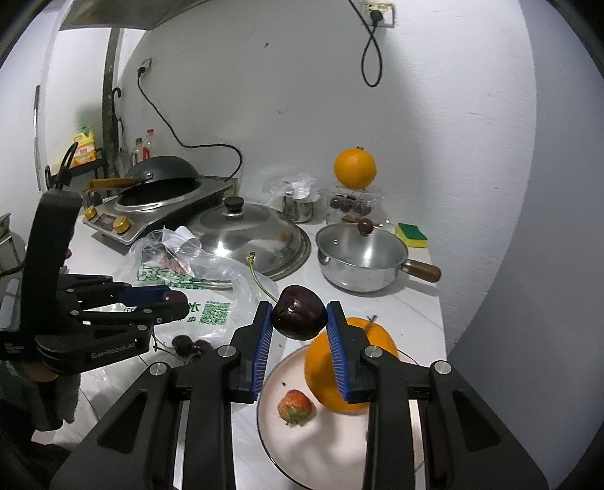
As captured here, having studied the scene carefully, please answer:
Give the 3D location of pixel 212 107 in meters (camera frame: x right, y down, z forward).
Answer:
(-0.298, -0.484, 0.662)

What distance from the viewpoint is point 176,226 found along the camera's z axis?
51.5cm

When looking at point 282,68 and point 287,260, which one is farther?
point 282,68

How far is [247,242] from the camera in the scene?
1.383 feet

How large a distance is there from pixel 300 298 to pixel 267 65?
2.363 ft

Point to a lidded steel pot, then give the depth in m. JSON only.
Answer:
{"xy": [361, 256], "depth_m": 0.426}

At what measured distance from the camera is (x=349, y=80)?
492 mm

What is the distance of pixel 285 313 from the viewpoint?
109 mm

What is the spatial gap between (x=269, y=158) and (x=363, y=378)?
0.70 metres

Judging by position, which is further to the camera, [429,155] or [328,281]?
[429,155]

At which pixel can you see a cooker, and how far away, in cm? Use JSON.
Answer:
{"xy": [158, 189], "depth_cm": 55.5}

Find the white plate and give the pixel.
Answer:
[321,452]

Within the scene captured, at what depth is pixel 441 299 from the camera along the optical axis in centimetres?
65.6

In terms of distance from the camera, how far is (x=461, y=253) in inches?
22.52

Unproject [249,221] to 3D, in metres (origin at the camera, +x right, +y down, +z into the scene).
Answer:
(-0.097, -0.050, 0.455)

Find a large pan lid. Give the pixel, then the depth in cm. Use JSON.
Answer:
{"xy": [248, 236], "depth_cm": 42.8}

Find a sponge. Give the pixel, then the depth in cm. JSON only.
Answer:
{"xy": [412, 236], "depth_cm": 53.8}

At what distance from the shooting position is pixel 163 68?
639 millimetres

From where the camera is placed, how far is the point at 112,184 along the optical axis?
15.51 inches

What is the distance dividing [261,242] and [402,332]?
28.9 cm

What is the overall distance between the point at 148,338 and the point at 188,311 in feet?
0.23

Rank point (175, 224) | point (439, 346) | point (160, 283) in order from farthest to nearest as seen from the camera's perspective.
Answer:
point (175, 224) → point (160, 283) → point (439, 346)

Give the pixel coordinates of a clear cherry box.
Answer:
[356, 204]
